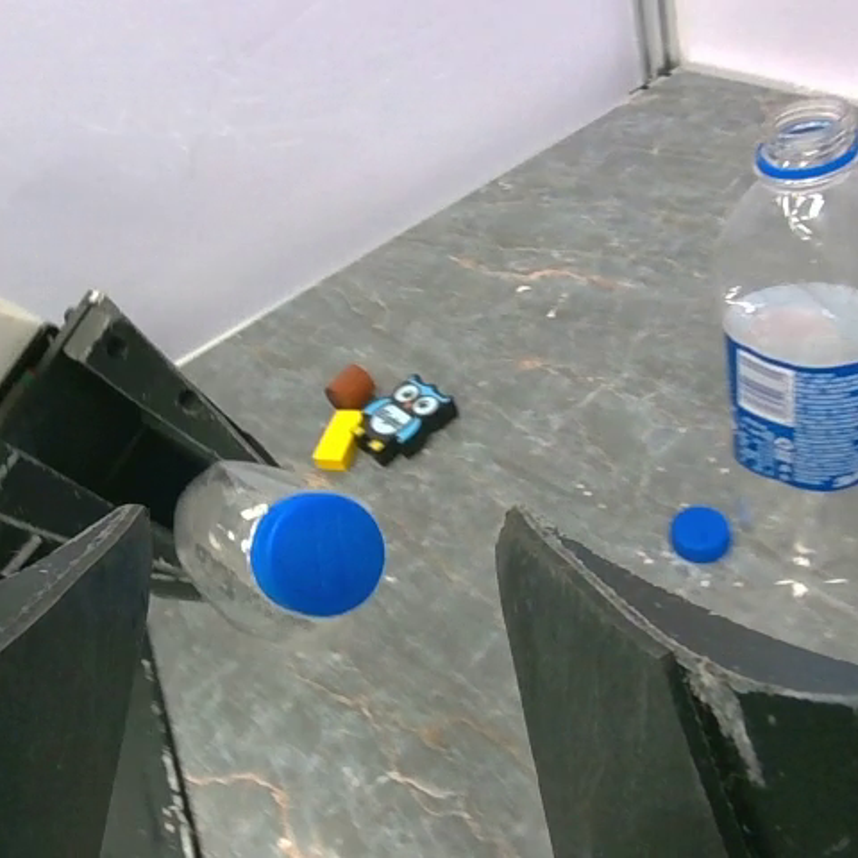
### To move the bottle seen at <812, 251> away from the middle of the image, do I slide it left or right?
right

### If an object sitting exactly at the photo's centre swapped places with the bottle seen at <812, 251>, which way would the bottle seen at <812, 251> move, left or right?
left

### Going from the bottom of the image toward the top, which do you get to later: the yellow block seen at <338, 442> or the bottle seen at <812, 251>?
the bottle

### Which word should go in the gap of 'in real life, the bottle seen at <812, 251> is ___ than the blue cap seen at <317, 540>', smaller or bigger?
bigger

